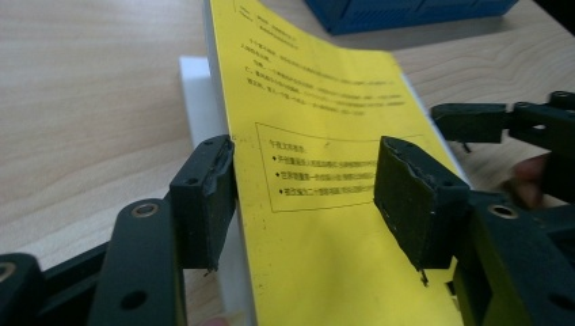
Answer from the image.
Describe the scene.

A dark gripper has its jaws around a yellow book printed with Chinese text, including a boxed list of bullet points. Something white lies beneath the book on a light wood-look surface. Part of a blue object is visible at the top, and a bit of a hand shows at the right.

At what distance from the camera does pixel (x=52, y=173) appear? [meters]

0.126 m

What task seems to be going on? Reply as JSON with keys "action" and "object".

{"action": "grasping", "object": "book"}

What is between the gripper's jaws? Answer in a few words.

A yellow book

